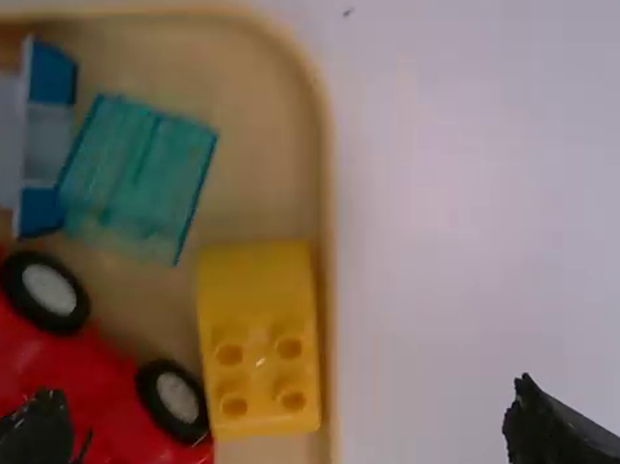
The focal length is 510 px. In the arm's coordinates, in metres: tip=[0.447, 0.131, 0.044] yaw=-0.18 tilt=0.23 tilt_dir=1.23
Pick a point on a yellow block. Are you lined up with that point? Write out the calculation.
Yellow block: pixel (260, 338)
Going straight down, the gripper lands at: (278, 321)
Gap right in the picture ~ -0.005 m
Gap up in the picture ~ -0.005 m
Picture right, in the arm's axes = (cos(yaw), sin(yaw)) = (cos(-0.18), sin(-0.18)) = (0.984, -0.179)
Picture up, in the arm's axes = (-sin(yaw), cos(yaw)) = (0.179, 0.984)
Move = gap right * picture right + gap up * picture up = -0.005 * (0.984, -0.179) + (-0.005) * (0.179, 0.984) = (-0.006, -0.004) m
New position = tip + move = (0.447, 0.131) + (-0.006, -0.004) = (0.441, 0.127) m
Length of the move = sqrt((-0.006)**2 + (-0.004)**2) = 0.007 m
Lined up (within 0.02 m)? 0.007 < 0.02, so yes
